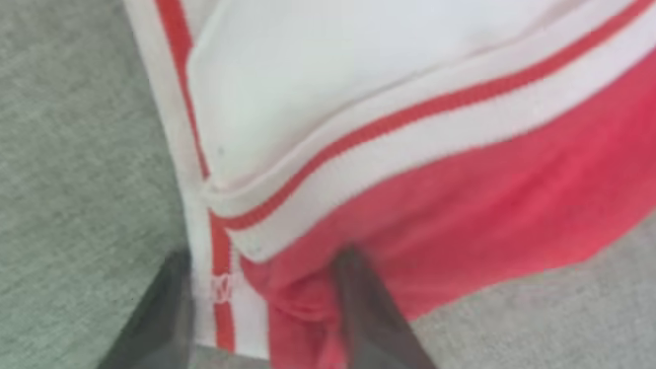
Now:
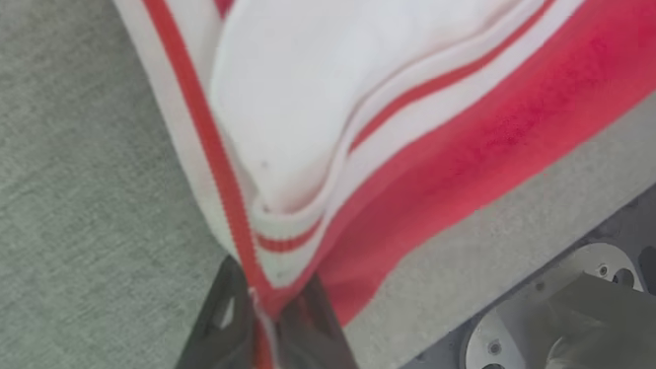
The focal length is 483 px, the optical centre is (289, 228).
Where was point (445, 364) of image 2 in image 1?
out of view
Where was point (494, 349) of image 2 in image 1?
out of view
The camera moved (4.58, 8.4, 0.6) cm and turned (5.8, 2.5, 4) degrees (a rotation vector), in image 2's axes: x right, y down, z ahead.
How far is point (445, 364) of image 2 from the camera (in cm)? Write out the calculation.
In image 1: out of view, so can't triangulate
Estimated depth ≈ 41.9 cm
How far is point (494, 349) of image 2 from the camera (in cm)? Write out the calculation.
In image 1: out of view, so can't triangulate
Estimated depth ≈ 41.3 cm
